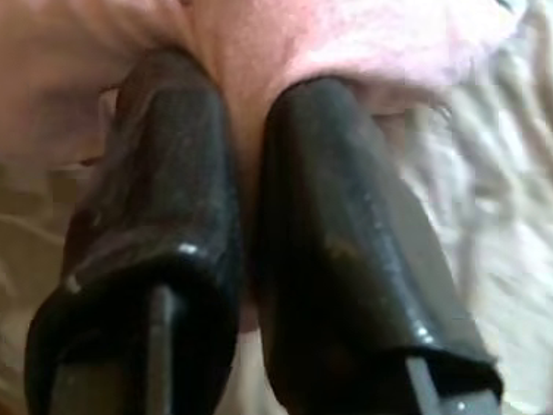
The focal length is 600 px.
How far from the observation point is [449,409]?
69 mm

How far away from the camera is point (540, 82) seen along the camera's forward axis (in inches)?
16.76

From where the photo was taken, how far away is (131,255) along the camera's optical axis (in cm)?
6.8

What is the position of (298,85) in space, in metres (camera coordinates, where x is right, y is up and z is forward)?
(0.002, 0.014, 0.065)

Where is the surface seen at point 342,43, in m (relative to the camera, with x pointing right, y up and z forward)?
(0.008, 0.021, 0.073)

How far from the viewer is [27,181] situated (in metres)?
0.330

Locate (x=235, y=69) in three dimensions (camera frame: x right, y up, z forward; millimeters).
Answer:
(-5, 17, 69)

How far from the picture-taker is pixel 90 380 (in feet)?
0.218

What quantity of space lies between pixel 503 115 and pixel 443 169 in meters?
0.067

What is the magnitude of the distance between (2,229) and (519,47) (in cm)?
37.9

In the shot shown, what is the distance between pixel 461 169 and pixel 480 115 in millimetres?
48

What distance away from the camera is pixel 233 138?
64mm

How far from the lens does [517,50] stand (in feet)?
1.428

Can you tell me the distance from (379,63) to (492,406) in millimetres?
44

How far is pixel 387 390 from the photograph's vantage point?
7.0cm

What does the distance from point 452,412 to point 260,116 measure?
0.128 feet

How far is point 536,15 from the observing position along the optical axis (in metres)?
0.452

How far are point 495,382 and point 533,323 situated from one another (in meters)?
0.302
